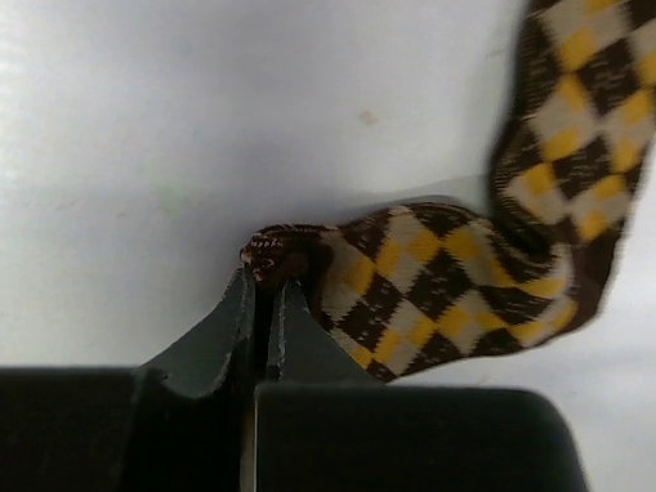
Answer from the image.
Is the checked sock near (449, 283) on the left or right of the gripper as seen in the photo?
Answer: It's right for the checked sock near (449, 283).
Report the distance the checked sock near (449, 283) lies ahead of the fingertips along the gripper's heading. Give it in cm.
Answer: 1.7 cm along the approach axis.
